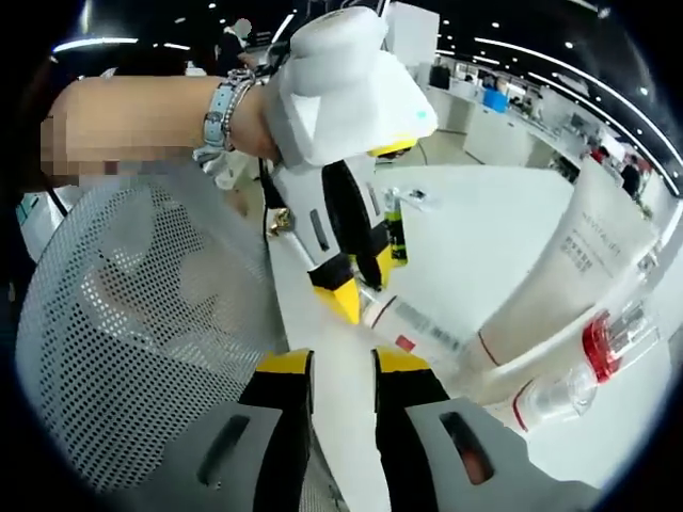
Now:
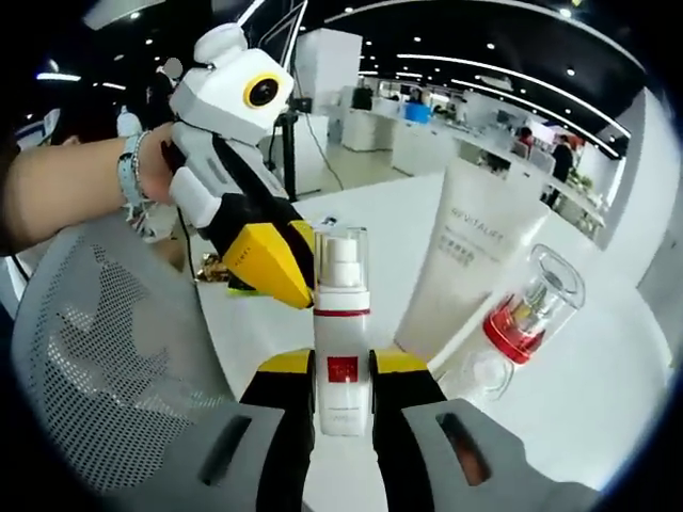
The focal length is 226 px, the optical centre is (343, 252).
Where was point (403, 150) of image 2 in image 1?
[478, 137]
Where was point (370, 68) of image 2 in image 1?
[447, 48]
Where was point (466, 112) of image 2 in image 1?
[542, 109]
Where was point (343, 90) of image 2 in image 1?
[419, 65]
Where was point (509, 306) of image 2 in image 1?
[606, 322]
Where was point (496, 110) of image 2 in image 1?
[571, 113]
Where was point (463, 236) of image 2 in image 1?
[587, 242]
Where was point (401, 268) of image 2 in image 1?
[485, 257]
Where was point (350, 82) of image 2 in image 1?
[427, 59]
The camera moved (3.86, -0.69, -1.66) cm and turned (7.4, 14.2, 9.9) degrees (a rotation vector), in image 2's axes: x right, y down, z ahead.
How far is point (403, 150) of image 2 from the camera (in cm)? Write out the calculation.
Same point in image 1: (478, 137)
Lens distortion: too large to triangulate
Depth ≈ 264.0 cm
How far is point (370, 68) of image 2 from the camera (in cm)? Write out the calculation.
Same point in image 1: (447, 48)
Lens distortion: too large to triangulate
Depth ≈ 419.2 cm
